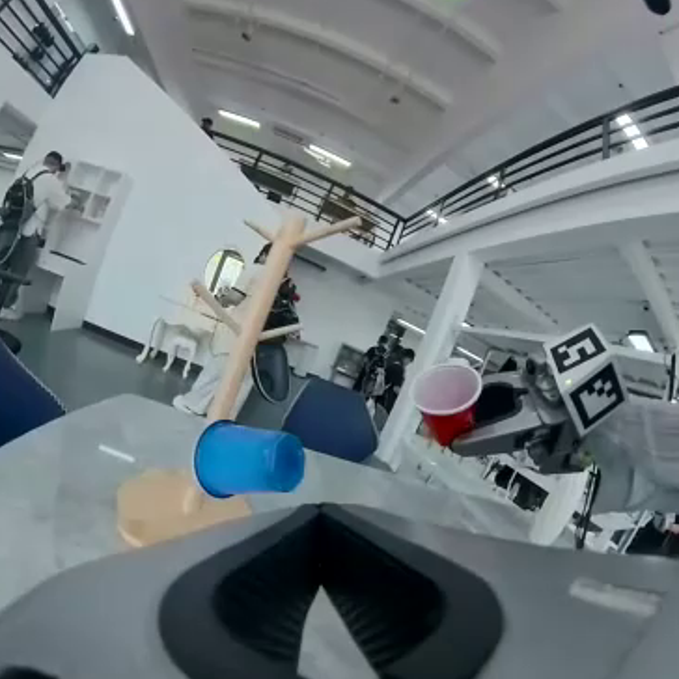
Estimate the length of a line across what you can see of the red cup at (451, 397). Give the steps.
Physical size ~ 7.5 cm
Edge pixels: (434, 368), (470, 430)
Size in the image = sqrt((470 - 434)**2 + (430 - 368)**2) = 72 px
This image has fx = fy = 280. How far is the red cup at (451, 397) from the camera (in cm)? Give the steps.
Depth = focal length * physical size / size in the image = 280 * 7.5 / 72 = 29.2 cm
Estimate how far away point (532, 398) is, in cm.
25.6
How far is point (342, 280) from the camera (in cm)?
550.9
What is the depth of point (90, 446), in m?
0.309
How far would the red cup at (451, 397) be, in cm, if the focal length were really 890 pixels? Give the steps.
Depth = focal length * physical size / size in the image = 890 * 7.5 / 72 = 92.7 cm
